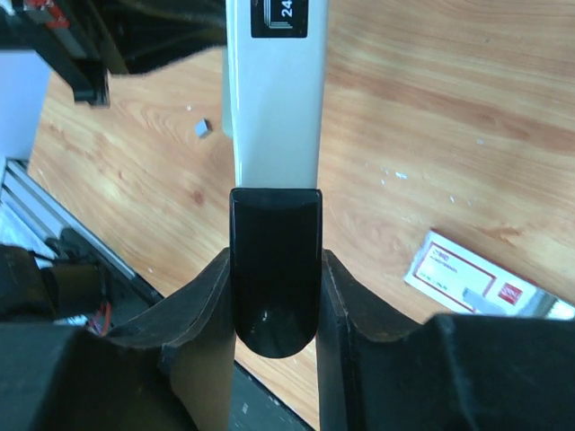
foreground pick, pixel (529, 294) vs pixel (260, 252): Pixel (260, 252)
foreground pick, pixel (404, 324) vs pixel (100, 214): Pixel (404, 324)
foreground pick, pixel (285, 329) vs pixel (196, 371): Pixel (196, 371)
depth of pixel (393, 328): 7.5 cm
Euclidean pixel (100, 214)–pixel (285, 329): 41.7 cm
